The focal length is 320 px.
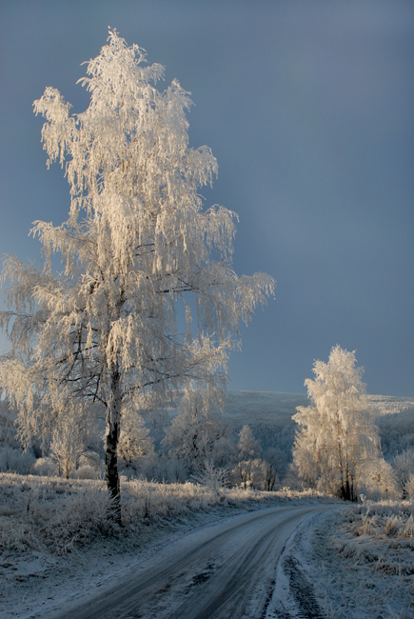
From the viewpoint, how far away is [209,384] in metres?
7.98

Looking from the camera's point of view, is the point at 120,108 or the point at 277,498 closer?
the point at 120,108

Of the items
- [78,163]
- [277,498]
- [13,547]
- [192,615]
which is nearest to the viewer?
[192,615]

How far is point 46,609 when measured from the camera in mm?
4086

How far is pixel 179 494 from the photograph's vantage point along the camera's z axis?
11305 mm

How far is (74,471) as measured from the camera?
2833cm

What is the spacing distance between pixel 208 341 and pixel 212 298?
3.98ft

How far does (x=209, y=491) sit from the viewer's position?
1291cm

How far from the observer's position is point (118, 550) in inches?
257

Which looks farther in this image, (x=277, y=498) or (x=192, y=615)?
(x=277, y=498)

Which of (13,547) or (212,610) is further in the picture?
(13,547)

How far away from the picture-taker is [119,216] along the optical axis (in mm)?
6895

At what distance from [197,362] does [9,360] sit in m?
4.29

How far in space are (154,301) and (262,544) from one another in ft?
19.4

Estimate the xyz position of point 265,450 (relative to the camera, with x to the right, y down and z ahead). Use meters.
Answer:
(12.10, 29.46, 66.62)

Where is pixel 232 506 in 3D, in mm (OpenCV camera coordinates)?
(1005, 7685, 12500)

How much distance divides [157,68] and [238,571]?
1138 centimetres

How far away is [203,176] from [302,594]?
8.70m

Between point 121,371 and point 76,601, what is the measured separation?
12.5 ft

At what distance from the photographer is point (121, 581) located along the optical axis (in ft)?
16.5

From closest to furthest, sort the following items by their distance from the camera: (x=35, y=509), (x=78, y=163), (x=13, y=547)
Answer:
(x=13, y=547)
(x=35, y=509)
(x=78, y=163)

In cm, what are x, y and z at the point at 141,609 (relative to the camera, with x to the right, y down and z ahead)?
(-81, 372, 396)

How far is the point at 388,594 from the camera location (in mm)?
4160
